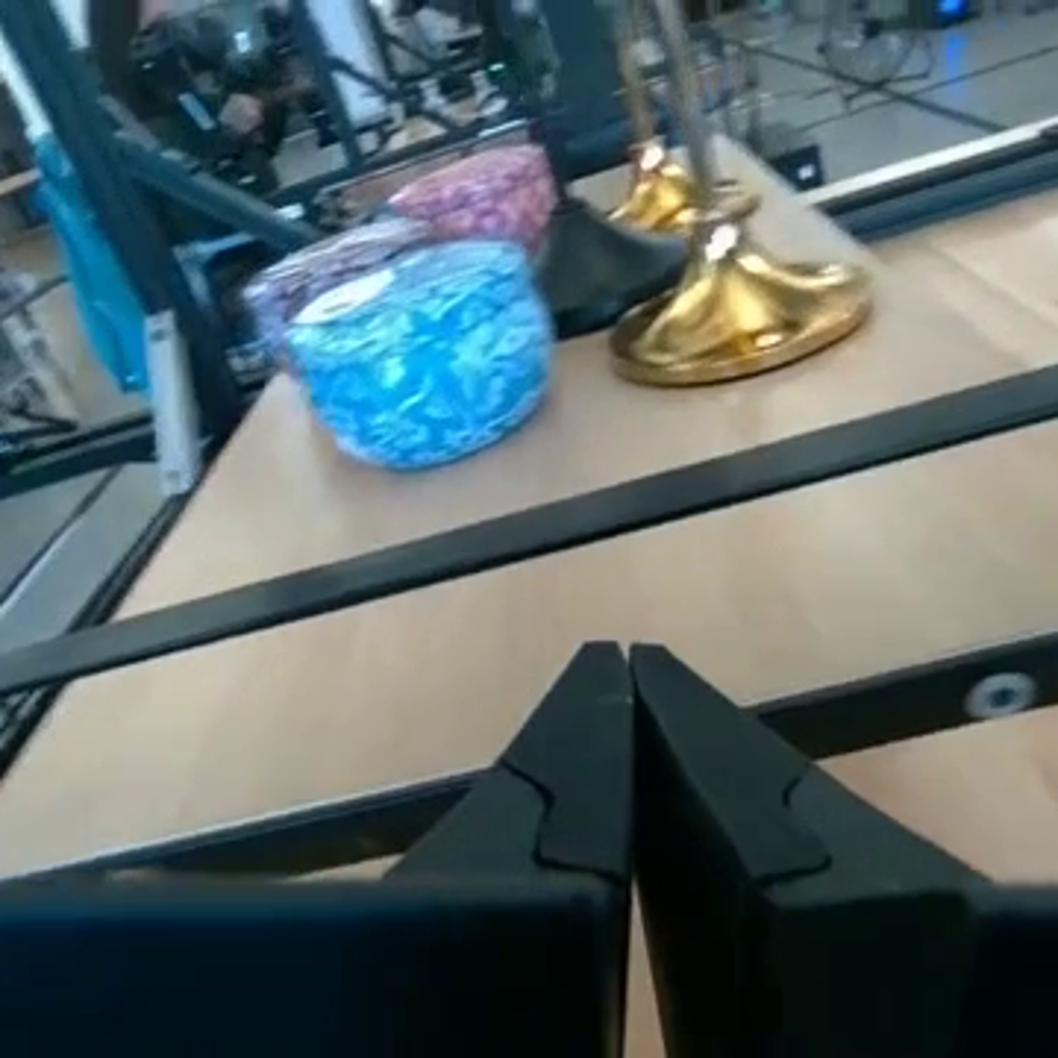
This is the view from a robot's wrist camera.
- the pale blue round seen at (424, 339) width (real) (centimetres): 5.9
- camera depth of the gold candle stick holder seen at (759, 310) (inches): 9.0
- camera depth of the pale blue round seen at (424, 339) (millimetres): 211
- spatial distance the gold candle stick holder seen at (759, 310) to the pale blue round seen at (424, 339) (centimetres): 8.1
